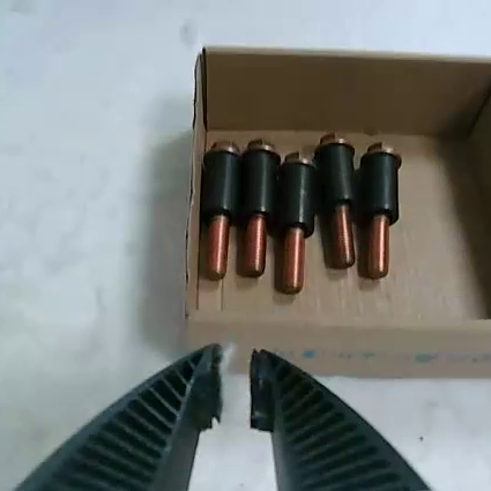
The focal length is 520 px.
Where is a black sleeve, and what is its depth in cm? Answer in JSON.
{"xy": [220, 186], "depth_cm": 25.1}
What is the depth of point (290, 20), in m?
0.356
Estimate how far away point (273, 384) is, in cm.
12.1
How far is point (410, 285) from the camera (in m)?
0.254
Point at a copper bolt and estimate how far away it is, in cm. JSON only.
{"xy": [214, 247], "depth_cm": 24.2}
